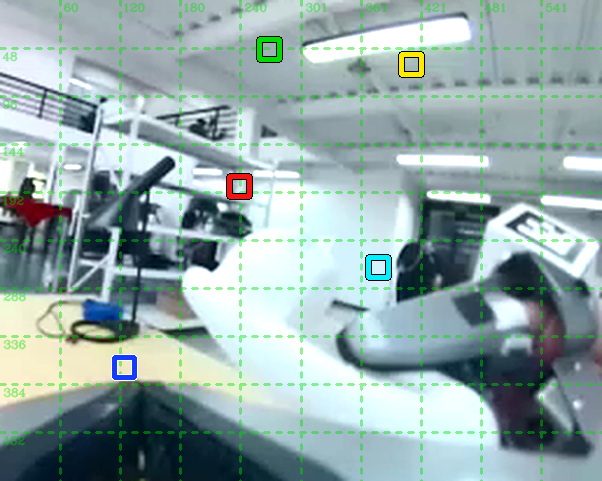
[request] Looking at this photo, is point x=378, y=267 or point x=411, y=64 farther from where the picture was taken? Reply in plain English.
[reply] My answer is point x=378, y=267.
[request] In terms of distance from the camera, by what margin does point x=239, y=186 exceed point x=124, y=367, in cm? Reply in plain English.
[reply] by 311 cm
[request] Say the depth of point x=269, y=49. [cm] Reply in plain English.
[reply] Around 290 cm.
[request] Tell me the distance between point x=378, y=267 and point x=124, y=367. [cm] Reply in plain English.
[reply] The distance is about 540 cm.
